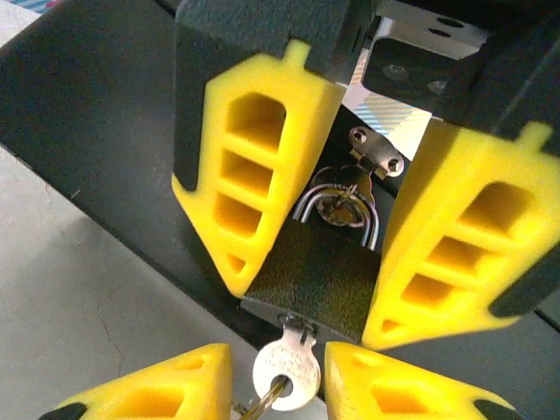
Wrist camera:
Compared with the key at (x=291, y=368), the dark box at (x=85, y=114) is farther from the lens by 1.1 in.
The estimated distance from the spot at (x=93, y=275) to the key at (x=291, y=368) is 7.9 in.
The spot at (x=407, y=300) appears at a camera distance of 3.2 in.
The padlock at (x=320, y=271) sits 3.9 in from the camera.
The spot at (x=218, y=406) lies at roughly 2.9 in from the camera.
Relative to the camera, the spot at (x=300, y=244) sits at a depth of 4.0 in.
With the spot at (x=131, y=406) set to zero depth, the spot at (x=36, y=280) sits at 6.0 in.
